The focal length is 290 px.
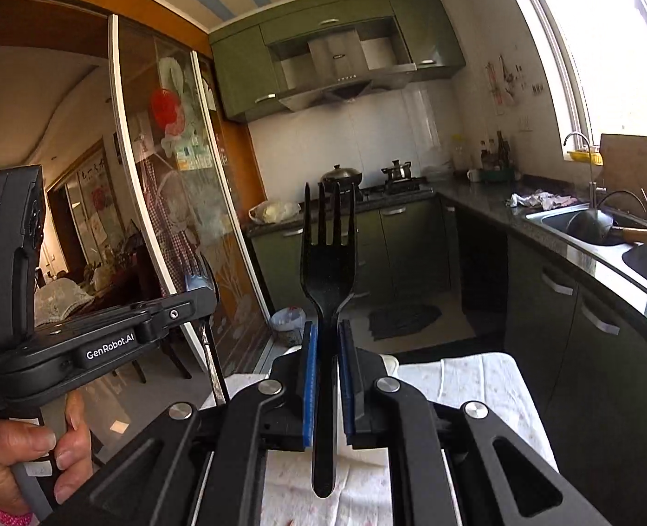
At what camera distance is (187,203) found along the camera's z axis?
1.323 meters

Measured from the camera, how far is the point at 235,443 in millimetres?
60

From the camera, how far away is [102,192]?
104.64 inches

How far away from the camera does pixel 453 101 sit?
6.241 ft

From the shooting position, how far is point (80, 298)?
1.423m

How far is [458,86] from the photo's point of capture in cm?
176.4

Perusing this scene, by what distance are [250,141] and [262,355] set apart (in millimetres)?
1712

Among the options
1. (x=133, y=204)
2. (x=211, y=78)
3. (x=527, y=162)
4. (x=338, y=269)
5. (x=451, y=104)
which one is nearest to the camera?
(x=338, y=269)

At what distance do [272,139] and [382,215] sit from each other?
3.815 ft

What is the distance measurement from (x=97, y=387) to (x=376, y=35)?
12.409 ft

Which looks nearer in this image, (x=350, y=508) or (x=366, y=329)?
(x=350, y=508)

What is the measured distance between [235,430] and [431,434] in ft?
0.169

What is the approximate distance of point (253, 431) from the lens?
65 mm

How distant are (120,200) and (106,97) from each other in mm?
1222

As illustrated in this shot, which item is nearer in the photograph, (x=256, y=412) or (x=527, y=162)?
(x=256, y=412)

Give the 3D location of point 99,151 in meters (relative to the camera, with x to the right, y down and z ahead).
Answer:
(-2.680, -1.339, 2.441)

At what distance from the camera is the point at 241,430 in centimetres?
6.5

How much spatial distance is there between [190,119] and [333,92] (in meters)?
0.983

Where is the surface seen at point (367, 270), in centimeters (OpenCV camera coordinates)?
(29.5, 5.3, 191.3)

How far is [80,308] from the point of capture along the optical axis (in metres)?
1.379

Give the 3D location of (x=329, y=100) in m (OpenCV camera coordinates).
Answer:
(0.046, -1.262, 1.980)

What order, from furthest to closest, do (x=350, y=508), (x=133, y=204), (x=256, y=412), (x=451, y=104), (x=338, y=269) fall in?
(x=451, y=104)
(x=133, y=204)
(x=350, y=508)
(x=338, y=269)
(x=256, y=412)

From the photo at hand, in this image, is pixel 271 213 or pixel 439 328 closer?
pixel 439 328
